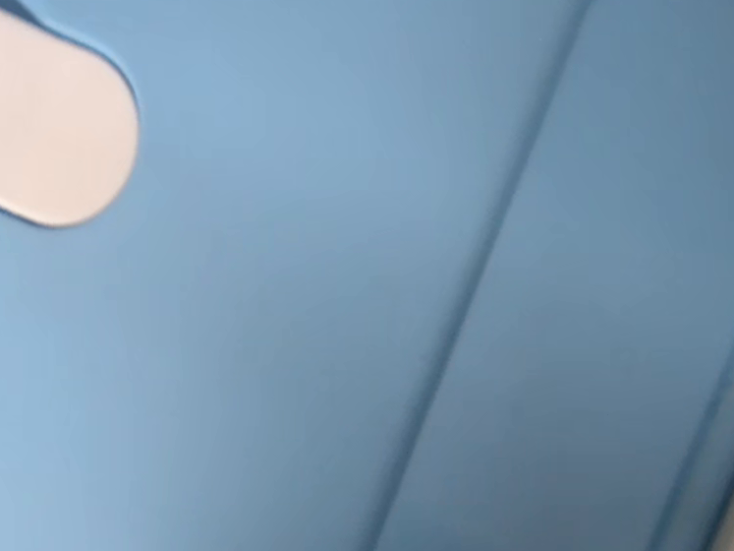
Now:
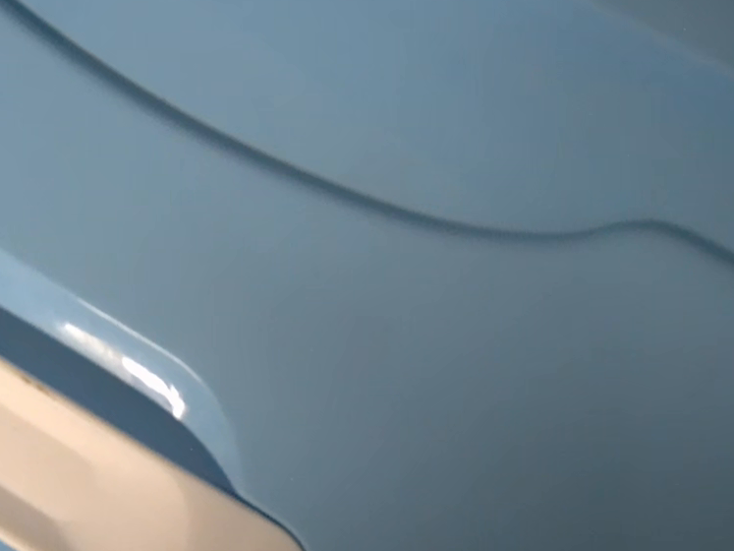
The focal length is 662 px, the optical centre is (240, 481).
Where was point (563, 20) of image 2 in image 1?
out of view
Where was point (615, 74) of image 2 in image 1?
out of view
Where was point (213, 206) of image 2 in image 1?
out of view
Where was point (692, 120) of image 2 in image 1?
out of view
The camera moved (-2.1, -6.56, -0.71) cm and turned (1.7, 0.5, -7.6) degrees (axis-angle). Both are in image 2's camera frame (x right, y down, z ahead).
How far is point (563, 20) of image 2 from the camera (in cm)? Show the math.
Match in image 1: out of view, so can't triangulate
Depth ≈ 10.1 cm
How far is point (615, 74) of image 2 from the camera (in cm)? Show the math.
Match in image 1: out of view, so can't triangulate
Depth ≈ 10.0 cm
